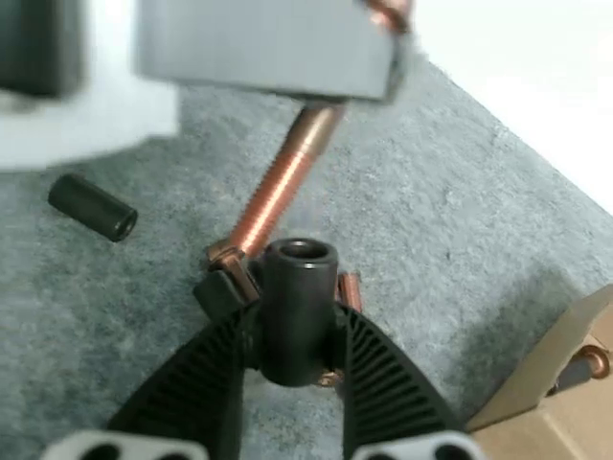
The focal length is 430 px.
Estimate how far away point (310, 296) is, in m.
0.11
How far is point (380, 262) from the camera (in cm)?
25.2
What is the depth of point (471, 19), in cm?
40.4
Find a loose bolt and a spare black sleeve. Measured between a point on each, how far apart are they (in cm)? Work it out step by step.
Loose bolt: pixel (277, 188), depth ≈ 9.8 cm
Spare black sleeve: pixel (92, 206), depth ≈ 18.9 cm
Offset in the image plane ≈ 8.9 cm
Depth offset = 18.9 - 9.8 = 9.1 cm
Distance = √(offset in the image plane² + depth offset²) = √(8.9² + 9.1²) = 12.7 cm
